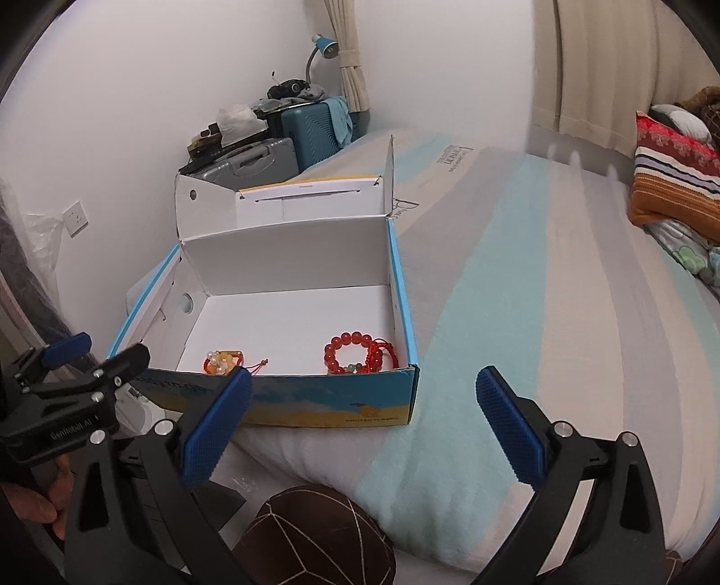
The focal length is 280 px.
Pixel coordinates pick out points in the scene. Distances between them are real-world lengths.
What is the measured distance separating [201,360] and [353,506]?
0.910ft

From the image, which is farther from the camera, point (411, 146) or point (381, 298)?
point (411, 146)

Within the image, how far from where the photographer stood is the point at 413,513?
0.201 m

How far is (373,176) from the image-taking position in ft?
1.832

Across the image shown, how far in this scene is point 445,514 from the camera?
193mm

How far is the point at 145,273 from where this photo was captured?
81.0 cm

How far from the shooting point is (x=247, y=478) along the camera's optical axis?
636 millimetres

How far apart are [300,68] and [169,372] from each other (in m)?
1.523

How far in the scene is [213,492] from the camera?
478mm

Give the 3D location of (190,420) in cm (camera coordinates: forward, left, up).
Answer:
(6.4, 5.3, -3.8)

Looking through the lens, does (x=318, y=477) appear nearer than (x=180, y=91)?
Yes

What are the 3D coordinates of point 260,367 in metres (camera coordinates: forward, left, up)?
(0.325, 0.135, -0.095)

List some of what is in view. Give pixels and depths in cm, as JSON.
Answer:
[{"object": "bed", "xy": [517, 279], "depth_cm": 41.5}]

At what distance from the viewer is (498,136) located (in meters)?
0.997

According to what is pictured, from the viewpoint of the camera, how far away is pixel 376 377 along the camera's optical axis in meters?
0.190

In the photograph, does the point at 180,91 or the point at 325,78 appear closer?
the point at 180,91

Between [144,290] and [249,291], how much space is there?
0.180 meters

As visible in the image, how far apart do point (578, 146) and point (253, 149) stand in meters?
1.346
